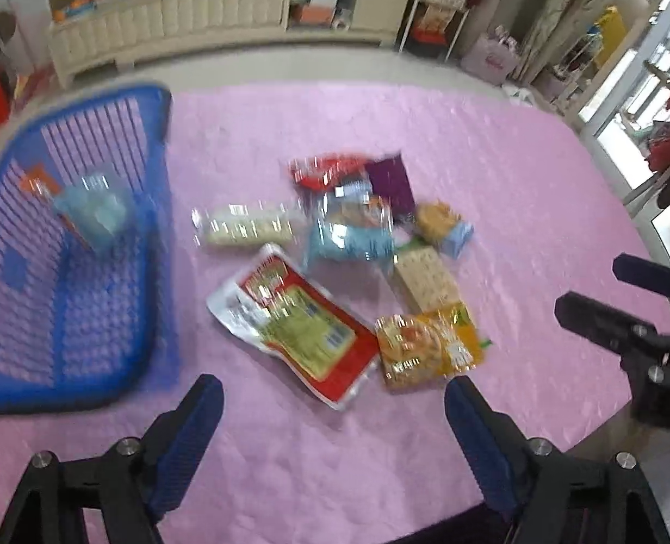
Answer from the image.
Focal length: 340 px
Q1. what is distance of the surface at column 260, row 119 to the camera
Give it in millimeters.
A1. The depth is 397 millimeters.

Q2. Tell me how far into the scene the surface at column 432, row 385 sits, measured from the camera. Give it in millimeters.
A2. It's about 272 millimeters away.

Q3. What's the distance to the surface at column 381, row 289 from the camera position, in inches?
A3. Its depth is about 12.2 inches.

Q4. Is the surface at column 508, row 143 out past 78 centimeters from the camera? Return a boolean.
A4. false

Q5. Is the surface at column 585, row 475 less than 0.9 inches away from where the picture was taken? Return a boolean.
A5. false

